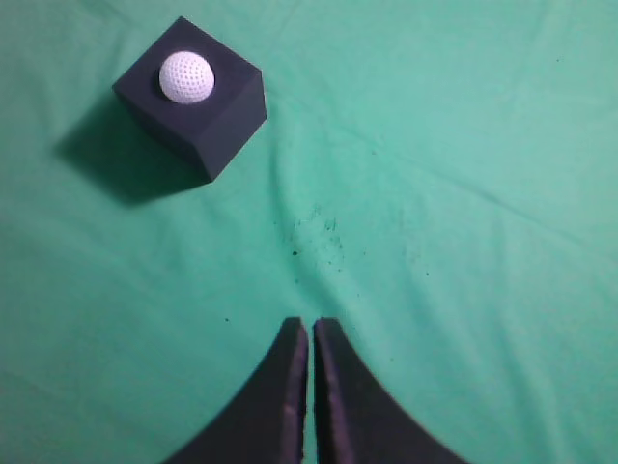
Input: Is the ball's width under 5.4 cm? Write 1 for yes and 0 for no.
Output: 1
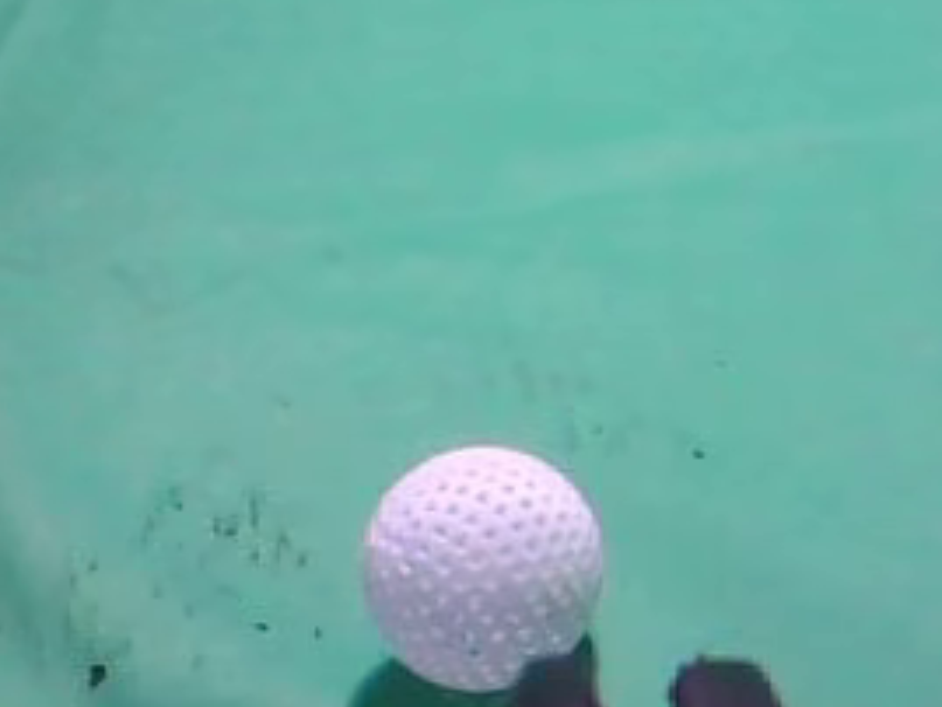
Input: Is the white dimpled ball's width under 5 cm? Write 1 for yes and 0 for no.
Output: 1
